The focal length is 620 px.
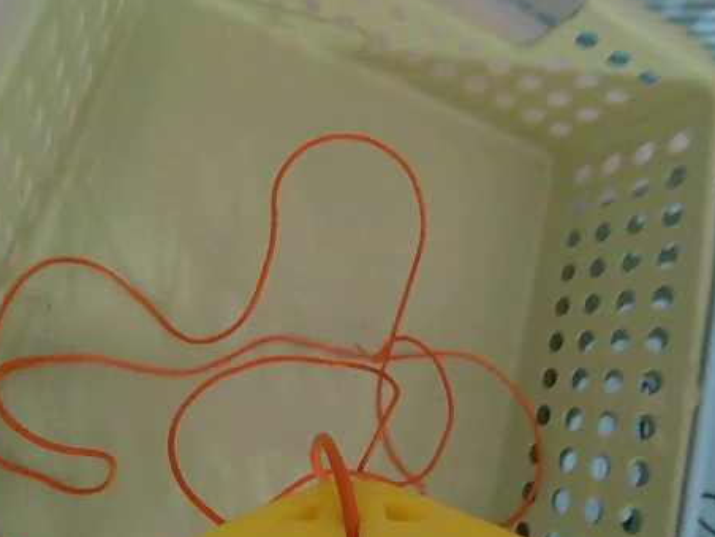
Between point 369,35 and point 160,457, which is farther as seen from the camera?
point 369,35

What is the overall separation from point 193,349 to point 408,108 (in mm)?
131

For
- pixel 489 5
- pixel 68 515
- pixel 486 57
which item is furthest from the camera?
pixel 486 57

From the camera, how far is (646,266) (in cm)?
22.4

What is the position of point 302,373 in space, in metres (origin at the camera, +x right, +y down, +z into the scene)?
(-0.020, 0.038, 0.227)

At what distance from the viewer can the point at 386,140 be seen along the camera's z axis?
0.836ft

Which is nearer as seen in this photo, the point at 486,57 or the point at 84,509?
the point at 84,509

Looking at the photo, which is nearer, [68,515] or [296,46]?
[68,515]

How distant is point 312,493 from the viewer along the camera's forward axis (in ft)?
0.277

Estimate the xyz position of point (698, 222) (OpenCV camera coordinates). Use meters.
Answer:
(0.115, -0.015, 0.210)

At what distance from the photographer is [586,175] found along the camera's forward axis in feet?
0.873

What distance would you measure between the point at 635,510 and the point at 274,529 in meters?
0.163

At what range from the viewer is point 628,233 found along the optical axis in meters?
0.236

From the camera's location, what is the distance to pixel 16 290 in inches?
7.59

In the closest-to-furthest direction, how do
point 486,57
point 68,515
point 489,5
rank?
point 68,515
point 489,5
point 486,57

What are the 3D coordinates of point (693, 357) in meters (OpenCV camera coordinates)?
(0.106, 0.028, 0.195)

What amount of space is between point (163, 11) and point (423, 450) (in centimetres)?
19.0

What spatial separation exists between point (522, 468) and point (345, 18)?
7.24 inches

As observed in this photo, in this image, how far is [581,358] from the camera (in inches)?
9.28

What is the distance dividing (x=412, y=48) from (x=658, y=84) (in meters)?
0.091

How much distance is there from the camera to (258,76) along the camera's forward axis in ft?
0.780

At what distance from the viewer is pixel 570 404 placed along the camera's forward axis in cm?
23.3

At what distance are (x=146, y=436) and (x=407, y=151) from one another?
14.8 centimetres
